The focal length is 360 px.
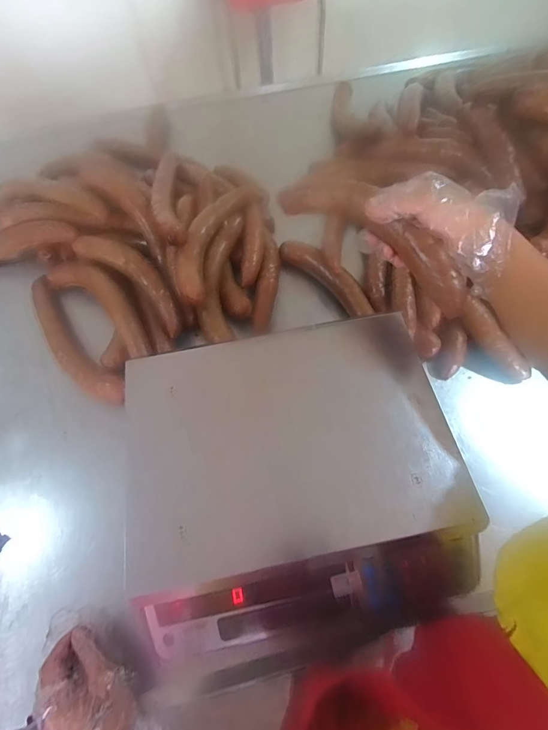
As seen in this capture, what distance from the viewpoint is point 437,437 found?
390 millimetres

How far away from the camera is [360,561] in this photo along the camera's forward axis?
1.205 feet

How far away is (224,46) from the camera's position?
1.694 metres

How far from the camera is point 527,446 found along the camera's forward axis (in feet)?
1.594

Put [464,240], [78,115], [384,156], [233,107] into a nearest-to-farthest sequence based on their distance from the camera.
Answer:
[464,240]
[384,156]
[233,107]
[78,115]

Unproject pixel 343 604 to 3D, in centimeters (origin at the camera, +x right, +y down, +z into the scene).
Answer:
(7.3, 25.0, 37.5)

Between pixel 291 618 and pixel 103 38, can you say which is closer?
pixel 291 618

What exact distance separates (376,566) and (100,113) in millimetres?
2700

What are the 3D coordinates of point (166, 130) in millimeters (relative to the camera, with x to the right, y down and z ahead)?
(-285, -621, 952)

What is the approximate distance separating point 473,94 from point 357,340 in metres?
0.505

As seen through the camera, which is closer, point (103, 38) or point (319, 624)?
point (319, 624)

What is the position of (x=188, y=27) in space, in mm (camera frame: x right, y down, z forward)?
(-396, -1565, 1664)

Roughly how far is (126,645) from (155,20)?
2.292m

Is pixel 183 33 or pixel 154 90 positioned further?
pixel 154 90

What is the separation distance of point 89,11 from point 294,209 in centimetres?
215.4

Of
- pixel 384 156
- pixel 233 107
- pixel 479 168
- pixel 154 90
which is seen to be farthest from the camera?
pixel 154 90

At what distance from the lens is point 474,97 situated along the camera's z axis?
23.47 inches

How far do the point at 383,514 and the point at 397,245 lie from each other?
283 mm

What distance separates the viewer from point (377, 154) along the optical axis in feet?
2.138

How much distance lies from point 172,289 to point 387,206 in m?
0.369

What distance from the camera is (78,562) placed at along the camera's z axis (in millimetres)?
455

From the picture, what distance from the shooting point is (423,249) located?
0.370 m

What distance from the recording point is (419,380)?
1.377 feet
